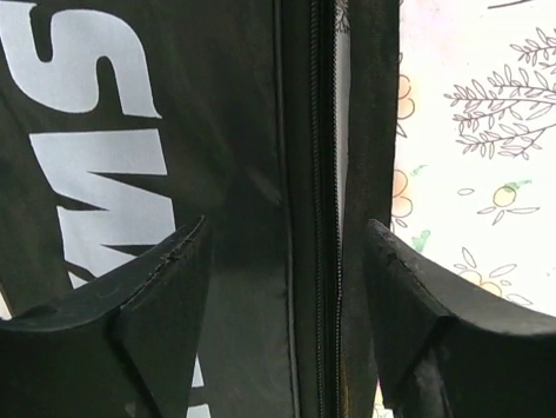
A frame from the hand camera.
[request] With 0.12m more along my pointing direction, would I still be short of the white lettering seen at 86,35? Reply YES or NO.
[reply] NO.
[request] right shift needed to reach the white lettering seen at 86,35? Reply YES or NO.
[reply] NO.
